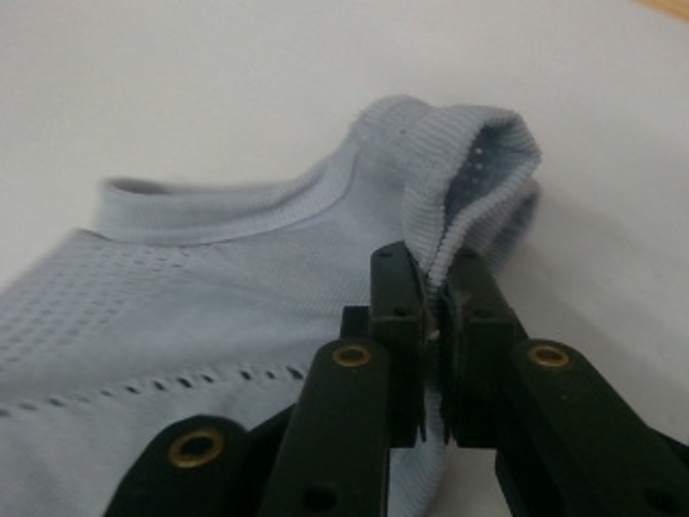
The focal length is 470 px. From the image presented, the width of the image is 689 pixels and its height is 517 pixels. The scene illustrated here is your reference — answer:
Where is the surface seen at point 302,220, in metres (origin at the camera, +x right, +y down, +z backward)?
(-0.012, -0.011, -0.140)

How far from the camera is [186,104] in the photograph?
0.176 m

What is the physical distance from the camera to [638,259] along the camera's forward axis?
12.2cm

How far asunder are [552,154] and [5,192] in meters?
0.190

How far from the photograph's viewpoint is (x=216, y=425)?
6.2 cm

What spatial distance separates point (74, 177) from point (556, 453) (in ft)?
0.584

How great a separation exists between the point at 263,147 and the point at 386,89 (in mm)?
47

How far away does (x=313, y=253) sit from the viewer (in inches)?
5.14

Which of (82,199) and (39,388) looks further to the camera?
(82,199)

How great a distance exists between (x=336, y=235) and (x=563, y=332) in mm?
66

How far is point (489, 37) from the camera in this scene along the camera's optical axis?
16.1cm

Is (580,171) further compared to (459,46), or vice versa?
(459,46)

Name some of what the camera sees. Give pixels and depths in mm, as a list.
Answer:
- garment (242, 281): 131 mm

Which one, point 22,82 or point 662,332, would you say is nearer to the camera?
point 662,332

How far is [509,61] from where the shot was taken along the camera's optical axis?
0.509ft

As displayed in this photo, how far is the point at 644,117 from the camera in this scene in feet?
0.451

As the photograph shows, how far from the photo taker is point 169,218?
0.146 metres

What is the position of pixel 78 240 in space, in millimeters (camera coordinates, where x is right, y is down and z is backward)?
(-87, -6, -159)
